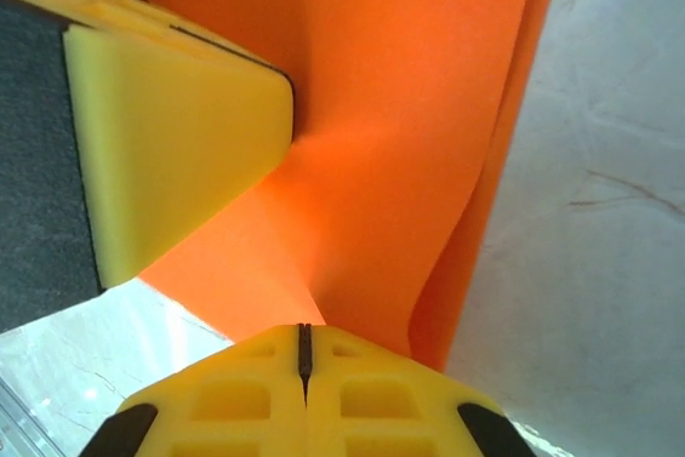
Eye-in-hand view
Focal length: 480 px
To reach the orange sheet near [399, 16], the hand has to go right.
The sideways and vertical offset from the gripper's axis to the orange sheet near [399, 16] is 13 millimeters right and 62 millimeters up.
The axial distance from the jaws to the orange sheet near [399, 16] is 6 millimeters.
